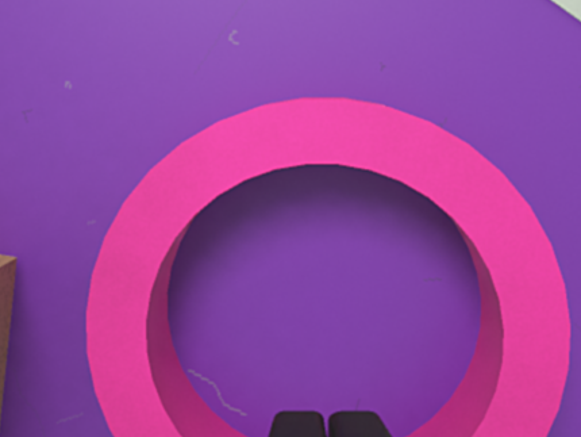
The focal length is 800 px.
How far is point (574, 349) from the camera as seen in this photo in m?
0.194

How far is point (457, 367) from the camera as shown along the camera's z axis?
0.644 ft

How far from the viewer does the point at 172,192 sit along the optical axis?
6.60 inches

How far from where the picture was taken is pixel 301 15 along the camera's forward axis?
0.603 ft

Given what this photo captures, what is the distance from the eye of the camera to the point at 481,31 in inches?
7.20

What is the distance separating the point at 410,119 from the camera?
16.3 cm

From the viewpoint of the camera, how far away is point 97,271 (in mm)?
171

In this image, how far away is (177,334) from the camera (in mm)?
198

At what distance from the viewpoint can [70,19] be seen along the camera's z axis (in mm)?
186
